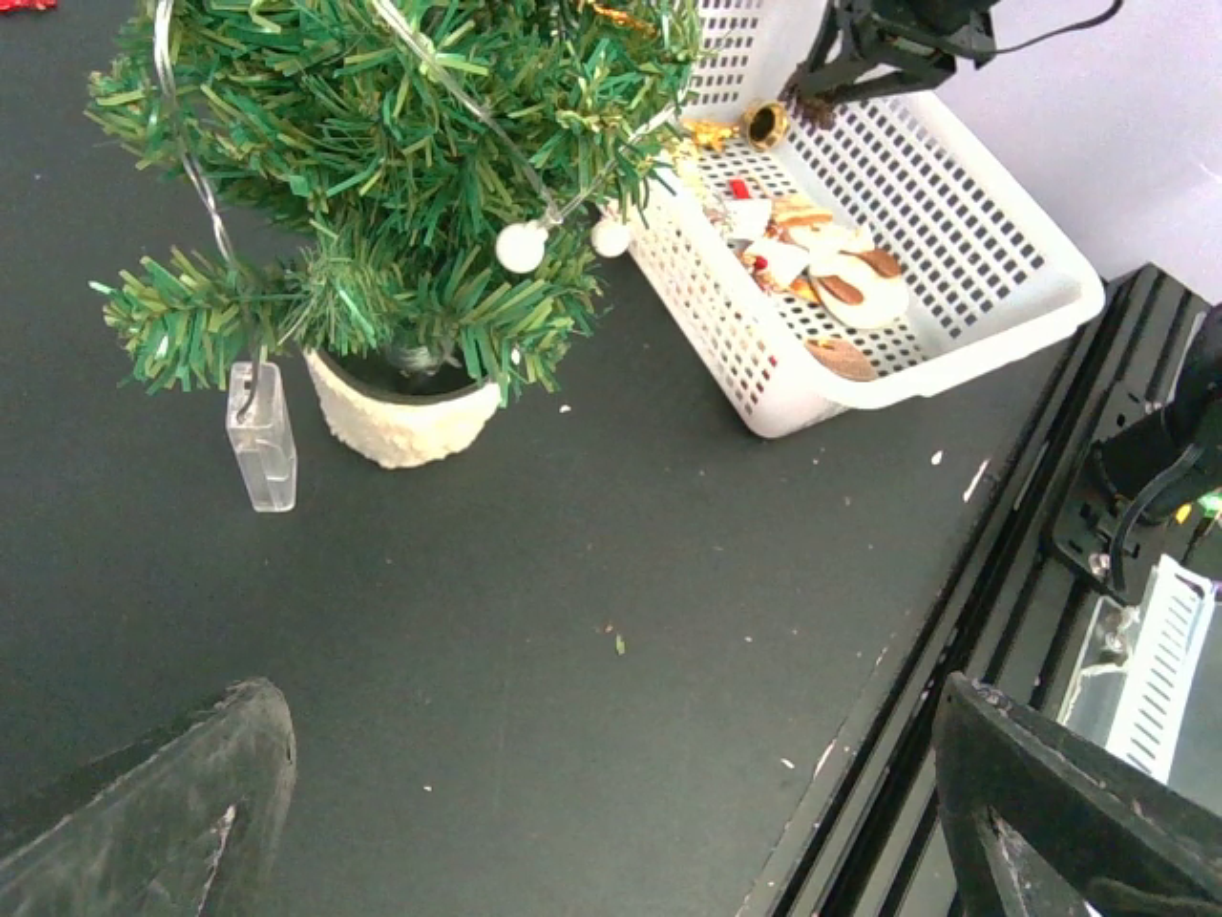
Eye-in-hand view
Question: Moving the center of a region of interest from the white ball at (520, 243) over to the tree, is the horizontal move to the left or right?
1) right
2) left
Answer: 2

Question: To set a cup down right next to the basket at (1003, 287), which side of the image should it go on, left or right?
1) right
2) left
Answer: 1

